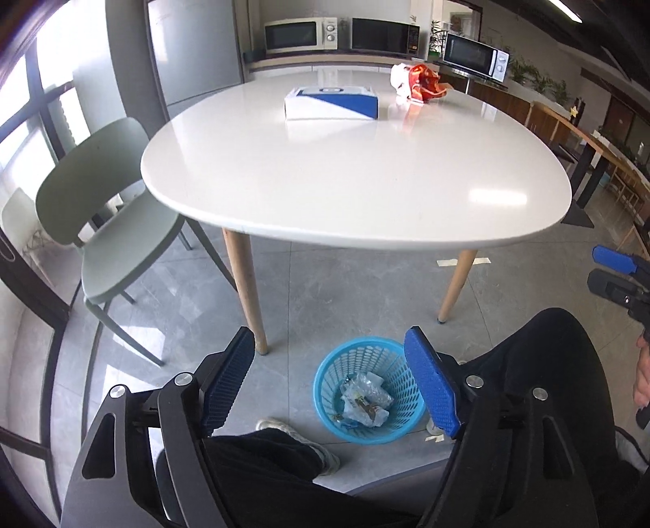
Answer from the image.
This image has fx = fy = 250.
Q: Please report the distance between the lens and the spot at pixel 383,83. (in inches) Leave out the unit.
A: 18.1
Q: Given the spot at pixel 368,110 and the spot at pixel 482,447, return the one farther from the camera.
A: spot at pixel 368,110
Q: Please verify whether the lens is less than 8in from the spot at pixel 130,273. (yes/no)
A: No
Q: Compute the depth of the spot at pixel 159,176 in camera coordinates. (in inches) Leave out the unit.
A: 8.1
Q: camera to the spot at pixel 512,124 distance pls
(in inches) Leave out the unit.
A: 14.0
